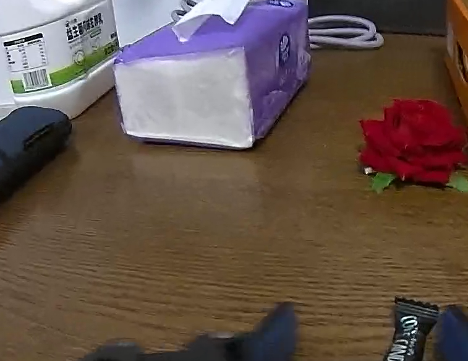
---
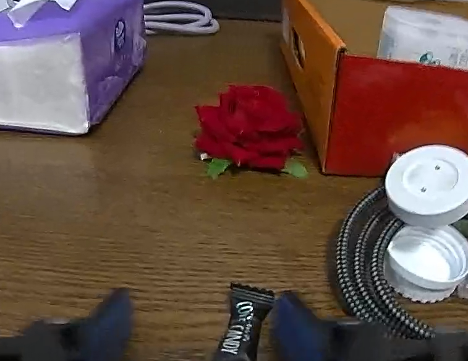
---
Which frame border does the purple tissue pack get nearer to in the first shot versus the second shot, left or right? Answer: right
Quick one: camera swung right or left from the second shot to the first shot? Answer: left
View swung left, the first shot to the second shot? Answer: no
